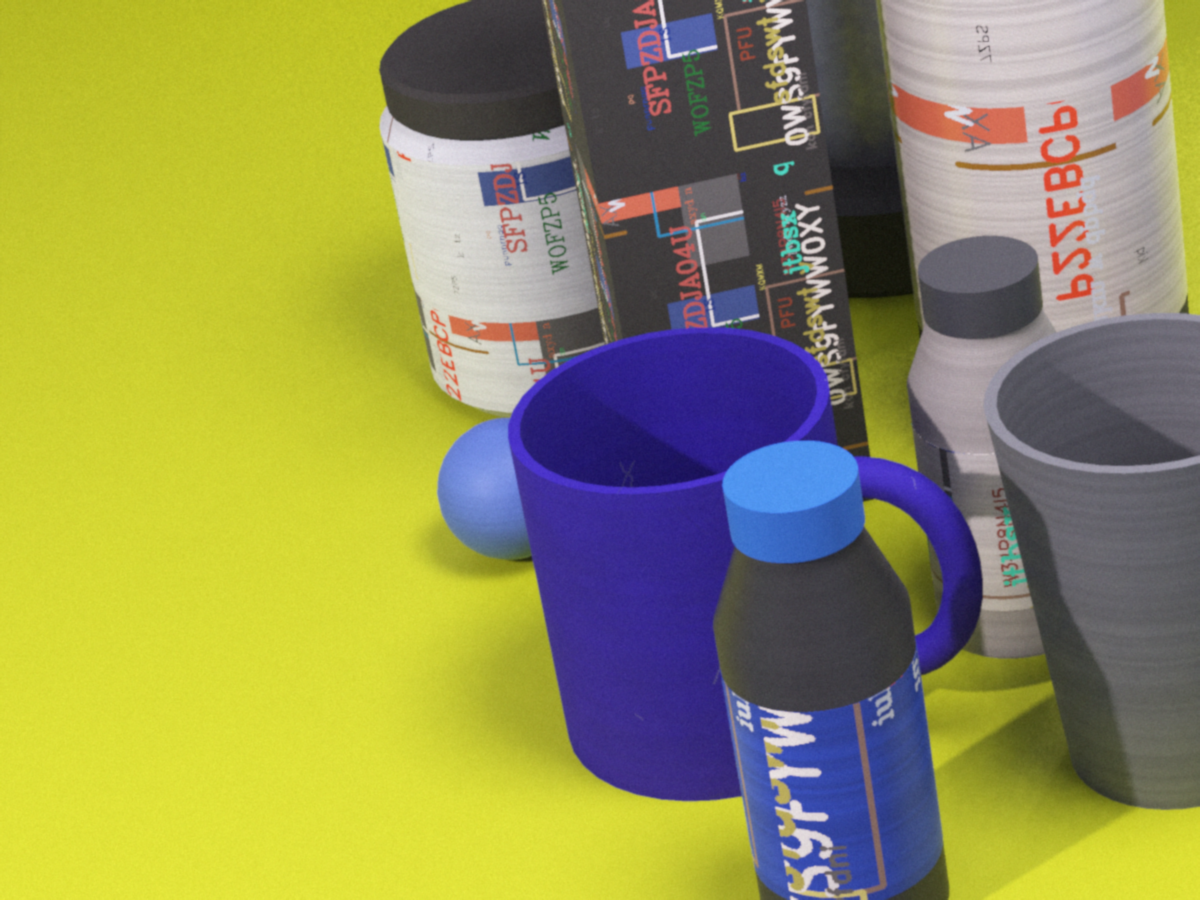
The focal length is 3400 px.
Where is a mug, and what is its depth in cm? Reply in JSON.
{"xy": [675, 540], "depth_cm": 80.9}
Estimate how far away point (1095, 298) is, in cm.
91.7
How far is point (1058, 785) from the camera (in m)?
0.83
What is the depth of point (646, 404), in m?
0.88
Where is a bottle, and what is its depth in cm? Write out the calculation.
Pixel: (824, 688)
Edges: (724, 691), (918, 663)
Span in the image = sqrt((918 - 724)^2 + (691 - 663)^2) = 196 px
Physical span ≈ 4.4 cm
Depth = focal length * physical span / span in the image = 3400 * 4.4 / 196 = 76.3 cm
